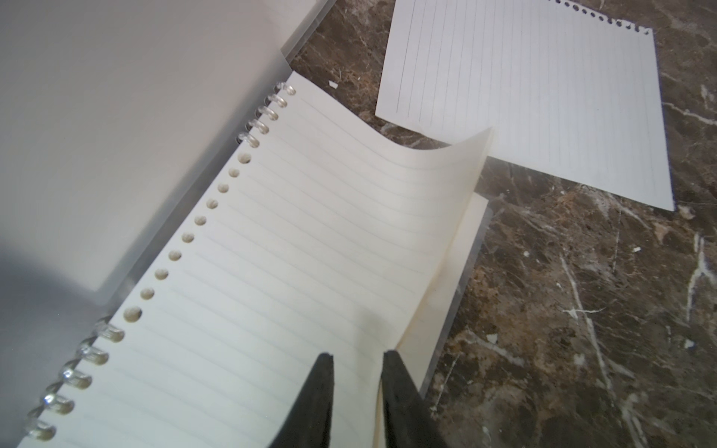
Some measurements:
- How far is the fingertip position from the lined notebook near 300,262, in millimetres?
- Looks like 61 mm.
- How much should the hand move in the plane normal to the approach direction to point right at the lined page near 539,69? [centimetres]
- It's 14.9 cm right and 10.2 cm up in the gripper's frame.
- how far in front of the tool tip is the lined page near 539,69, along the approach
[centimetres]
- Still 17.8 cm.
